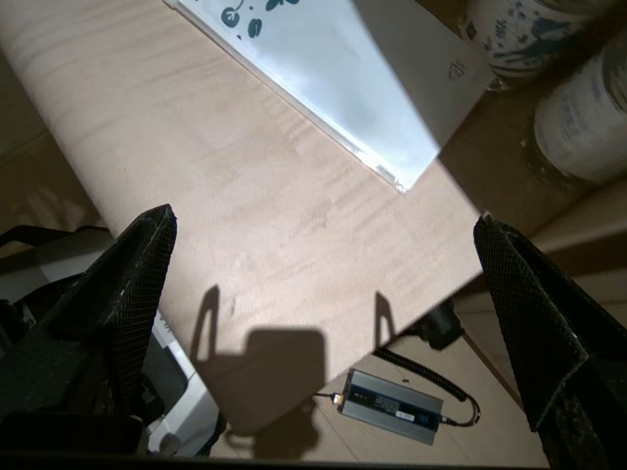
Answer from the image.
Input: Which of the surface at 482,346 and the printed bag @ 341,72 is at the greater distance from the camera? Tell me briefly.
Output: It's the surface at 482,346.
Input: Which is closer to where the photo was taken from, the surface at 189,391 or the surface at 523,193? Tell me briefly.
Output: The surface at 523,193 is nearer the lens.
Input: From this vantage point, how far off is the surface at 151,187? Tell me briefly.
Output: Approximately 26.5 cm.
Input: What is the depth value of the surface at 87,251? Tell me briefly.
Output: Roughly 74.8 cm from the viewpoint.
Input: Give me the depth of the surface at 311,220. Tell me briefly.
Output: It's 27.2 cm away.
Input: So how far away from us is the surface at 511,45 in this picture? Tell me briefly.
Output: 25.8 cm.
